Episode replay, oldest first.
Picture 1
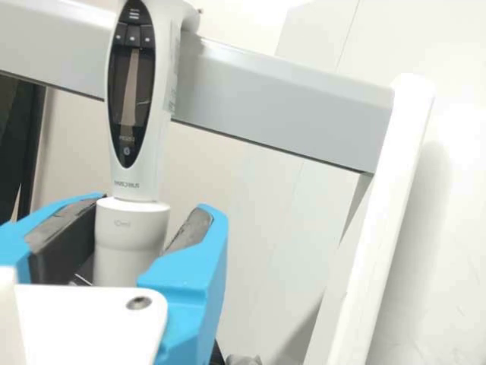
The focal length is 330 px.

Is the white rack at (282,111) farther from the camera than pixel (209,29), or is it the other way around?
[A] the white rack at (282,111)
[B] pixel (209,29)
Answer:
[B]
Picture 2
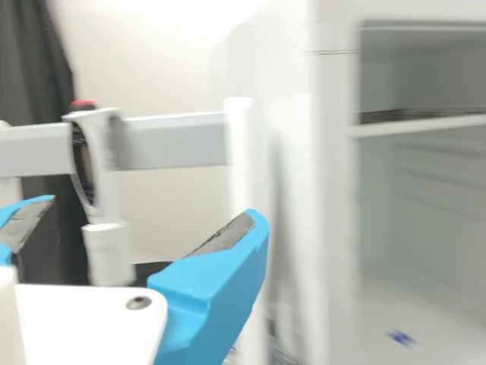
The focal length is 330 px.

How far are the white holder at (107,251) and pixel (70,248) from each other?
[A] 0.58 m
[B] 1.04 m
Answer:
[B]
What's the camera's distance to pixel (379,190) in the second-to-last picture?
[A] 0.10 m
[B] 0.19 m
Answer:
[B]
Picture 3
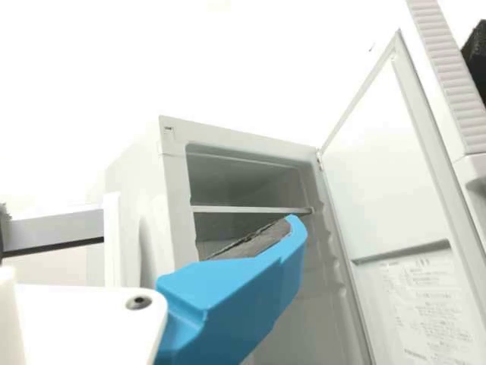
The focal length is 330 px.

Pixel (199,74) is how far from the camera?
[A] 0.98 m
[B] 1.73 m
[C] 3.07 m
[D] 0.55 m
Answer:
[A]
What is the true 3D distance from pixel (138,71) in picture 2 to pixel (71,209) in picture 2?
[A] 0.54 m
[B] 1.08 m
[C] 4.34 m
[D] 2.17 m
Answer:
[A]
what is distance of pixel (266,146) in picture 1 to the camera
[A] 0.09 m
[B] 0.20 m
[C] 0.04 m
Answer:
[B]
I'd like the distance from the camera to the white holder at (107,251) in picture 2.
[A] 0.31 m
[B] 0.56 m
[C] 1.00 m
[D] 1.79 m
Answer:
[A]
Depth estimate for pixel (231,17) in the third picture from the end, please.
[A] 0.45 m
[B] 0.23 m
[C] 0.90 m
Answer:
[C]
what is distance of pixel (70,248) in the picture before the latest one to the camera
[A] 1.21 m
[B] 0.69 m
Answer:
[A]
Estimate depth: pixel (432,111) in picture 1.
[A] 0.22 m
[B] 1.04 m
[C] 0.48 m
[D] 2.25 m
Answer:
[A]
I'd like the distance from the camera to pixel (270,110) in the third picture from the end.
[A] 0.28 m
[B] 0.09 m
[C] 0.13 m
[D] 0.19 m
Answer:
[D]
